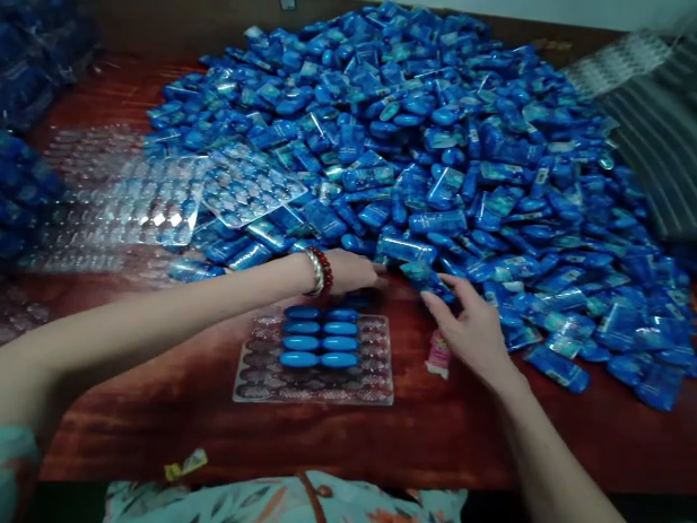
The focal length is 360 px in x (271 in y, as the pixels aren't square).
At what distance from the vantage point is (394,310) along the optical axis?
0.469 metres

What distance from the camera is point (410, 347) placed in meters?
0.457

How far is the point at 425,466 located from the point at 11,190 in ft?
1.949

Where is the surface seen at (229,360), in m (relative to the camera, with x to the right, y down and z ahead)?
(-0.137, 0.148, 0.427)

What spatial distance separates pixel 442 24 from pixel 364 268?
604 mm

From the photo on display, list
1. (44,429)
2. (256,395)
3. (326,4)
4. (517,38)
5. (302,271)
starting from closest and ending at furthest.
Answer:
(44,429) < (302,271) < (256,395) < (326,4) < (517,38)

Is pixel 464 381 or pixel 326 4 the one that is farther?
pixel 326 4

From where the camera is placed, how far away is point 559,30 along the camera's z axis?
640mm

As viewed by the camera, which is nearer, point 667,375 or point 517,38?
point 667,375

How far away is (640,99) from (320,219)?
630 millimetres

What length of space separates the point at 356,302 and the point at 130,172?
0.373m

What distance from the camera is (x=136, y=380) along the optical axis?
1.326ft

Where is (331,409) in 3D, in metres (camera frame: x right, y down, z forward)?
(-0.020, 0.207, 0.415)

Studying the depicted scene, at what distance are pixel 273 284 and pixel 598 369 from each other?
42.4cm

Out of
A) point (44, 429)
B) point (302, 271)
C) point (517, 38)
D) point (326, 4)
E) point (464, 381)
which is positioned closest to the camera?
point (44, 429)

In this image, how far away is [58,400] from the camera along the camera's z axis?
21.8cm

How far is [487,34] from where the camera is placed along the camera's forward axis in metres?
0.608

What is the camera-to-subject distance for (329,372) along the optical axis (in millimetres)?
432

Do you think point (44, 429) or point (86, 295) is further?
point (86, 295)

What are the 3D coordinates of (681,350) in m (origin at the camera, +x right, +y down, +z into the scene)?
(0.399, 0.137, 0.474)

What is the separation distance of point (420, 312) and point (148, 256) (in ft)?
1.182

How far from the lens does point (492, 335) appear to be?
36.2cm

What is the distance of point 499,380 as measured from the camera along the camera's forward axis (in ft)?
1.148
